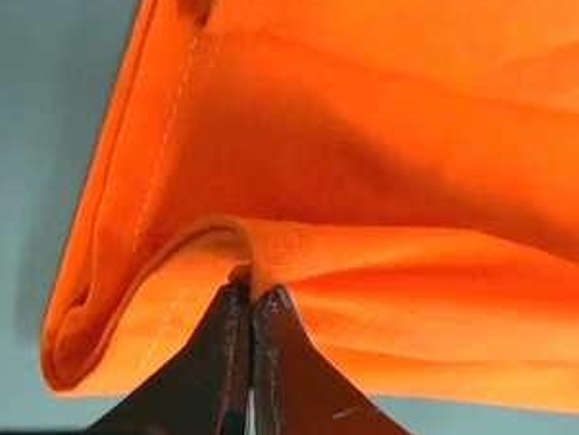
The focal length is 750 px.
Query: Camera distance of the cloth @ 491,129?
(A) 34.6 centimetres
(B) 21.9 centimetres
(C) 54.5 centimetres
(D) 85.9 centimetres
Result: B
Query: nearer the camera? the spot at pixel 162,124 or the spot at pixel 476,312
(A) the spot at pixel 162,124
(B) the spot at pixel 476,312
Result: A
Query: How far away does the spot at pixel 75,58 sit from the point where this was shot?
(A) 16.5 centimetres
(B) 35.4 centimetres
Result: A
Query: Where along the depth axis is the spot at pixel 193,4, counting from the camera?
(A) 67.5 centimetres
(B) 33.8 centimetres
(C) 16.9 centimetres
Result: C
Query: In this photo, does the spot at pixel 443,349 lie less than 41 centimetres from the point the shot was taken from?
(A) No
(B) Yes
Result: B
Query: Distance from the spot at pixel 476,312 to the spot at pixel 162,124?
(A) 10.5 centimetres
(B) 6.3 centimetres
Result: A
Query: Quick one: depth of the spot at pixel 185,391?
(A) 19.2 centimetres
(B) 9.1 centimetres
Result: B
Query: Is the spot at pixel 422,41 less than 30 centimetres out from the lens?
(A) No
(B) Yes
Result: B
